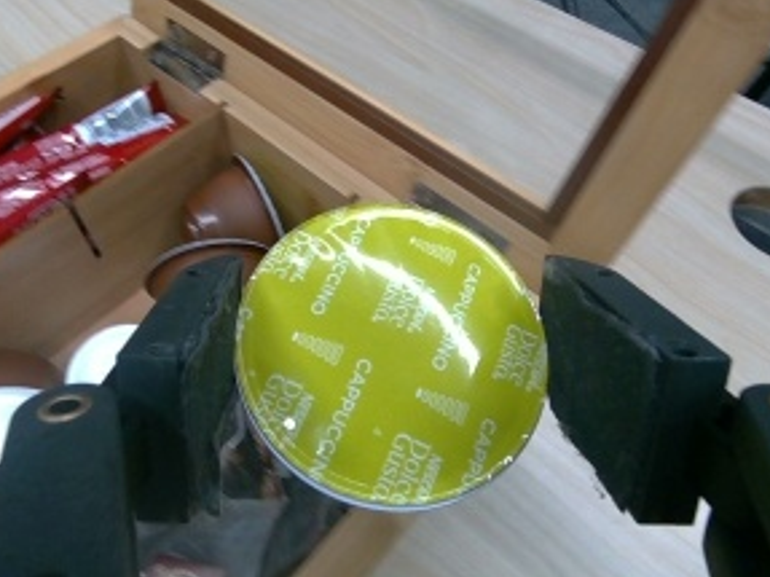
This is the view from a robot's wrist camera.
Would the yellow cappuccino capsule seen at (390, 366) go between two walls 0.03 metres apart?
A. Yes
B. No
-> B.
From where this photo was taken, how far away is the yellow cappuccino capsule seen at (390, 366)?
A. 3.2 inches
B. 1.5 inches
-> A.
